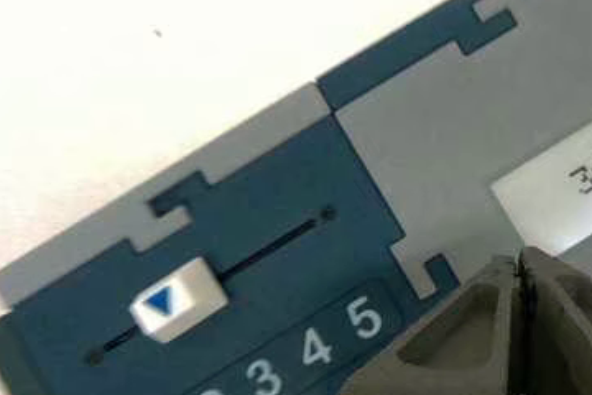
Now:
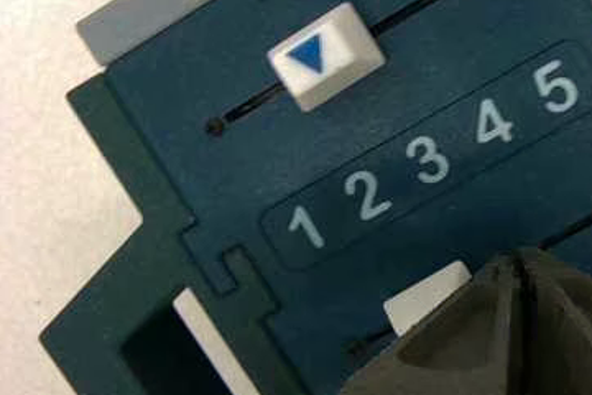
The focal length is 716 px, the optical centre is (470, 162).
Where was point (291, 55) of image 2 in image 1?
[148, 302]
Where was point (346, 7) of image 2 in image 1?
[198, 260]
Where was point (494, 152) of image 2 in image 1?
[317, 371]
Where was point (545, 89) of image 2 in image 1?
[356, 319]
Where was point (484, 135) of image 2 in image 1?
[309, 358]
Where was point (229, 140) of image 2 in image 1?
[105, 367]
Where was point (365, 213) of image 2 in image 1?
out of view
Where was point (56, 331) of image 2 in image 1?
out of view
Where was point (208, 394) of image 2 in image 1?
out of view
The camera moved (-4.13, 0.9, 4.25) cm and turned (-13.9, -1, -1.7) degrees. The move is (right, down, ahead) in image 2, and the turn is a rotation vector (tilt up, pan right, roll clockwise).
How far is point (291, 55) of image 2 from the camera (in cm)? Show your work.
In image 1: (148, 302)
Lens distortion: small
Corrected for the turn = (148, 302) rotated by (13.9, 1, 1.7) degrees = (167, 117)
Parallax in x = 167 - 291 = -124 px
Pixels from centre = 167 - 470 = -303 px
Depth = (focal length * move right - pixels from centre * move ahead) / parallax = (716 * (-4.13) - (-303) * 4.25) / (-124) = (-2957.08 - (-1287.75)) / (-124) = -1669.33 / (-124) = 13.5 cm
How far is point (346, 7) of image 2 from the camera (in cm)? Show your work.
In image 1: (198, 260)
Lens distortion: small
Corrected for the turn = (198, 260) rotated by (13.9, 1, 1.7) degrees = (213, 77)
Parallax in x = 213 - 346 = -133 px
Pixels from centre = 213 - 470 = -257 px
Depth = (focal length * move right - pixels from centre * move ahead) / parallax = (716 * (-4.13) - (-257) * 4.25) / (-133) = (-2957.08 - (-1092.25)) / (-133) = -1864.83 / (-133) = 14.0 cm
